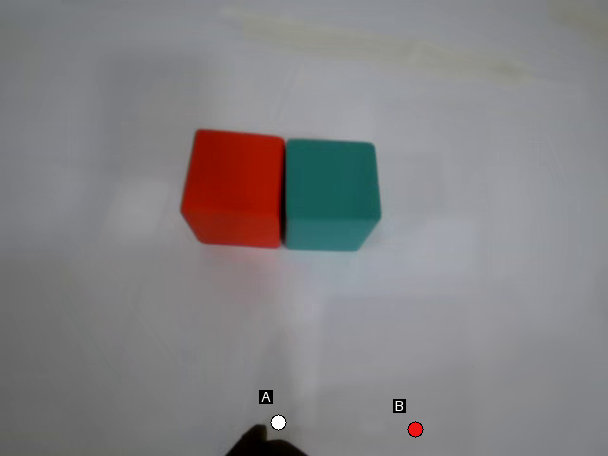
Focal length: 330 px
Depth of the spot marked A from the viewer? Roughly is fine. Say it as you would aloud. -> fourteen centimetres
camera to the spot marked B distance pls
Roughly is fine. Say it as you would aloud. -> fourteen centimetres
